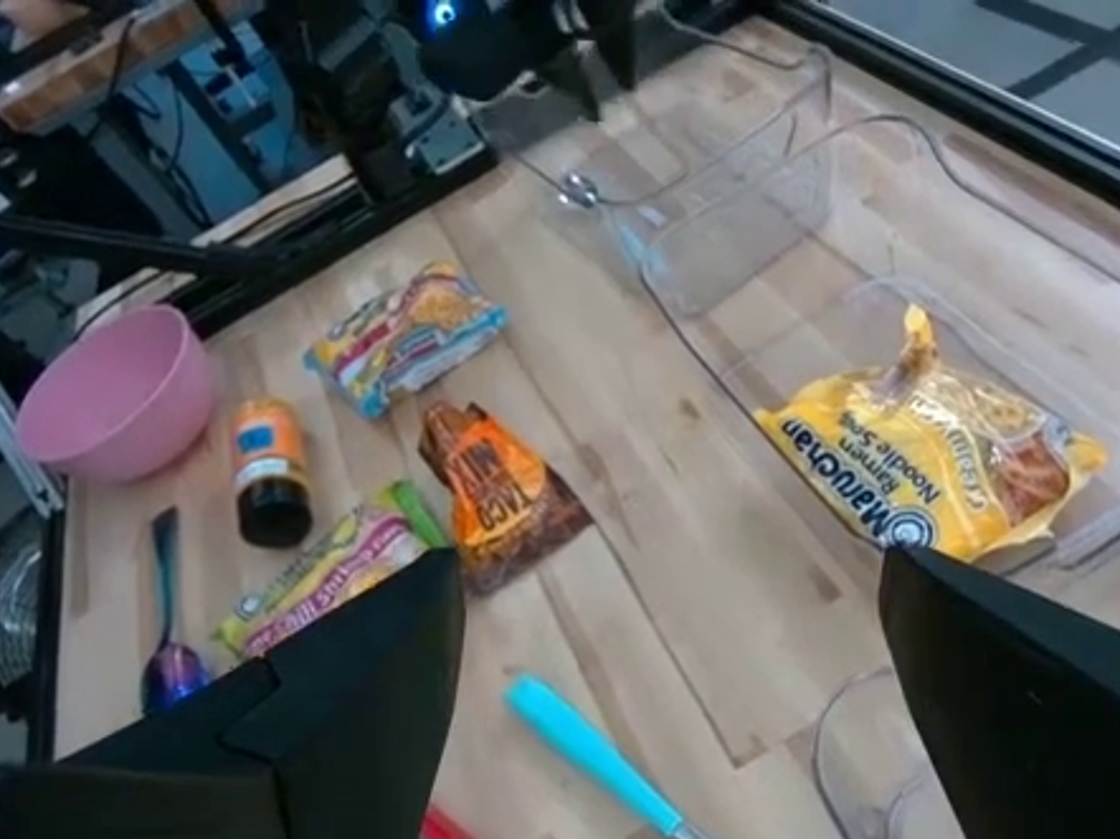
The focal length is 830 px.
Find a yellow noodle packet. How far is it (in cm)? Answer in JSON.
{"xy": [948, 467], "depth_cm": 36.8}
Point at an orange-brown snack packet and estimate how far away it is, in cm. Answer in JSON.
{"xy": [520, 515], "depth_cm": 48.8}
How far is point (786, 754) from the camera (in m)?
0.37
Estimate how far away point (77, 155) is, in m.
1.62
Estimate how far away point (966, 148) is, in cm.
55.6
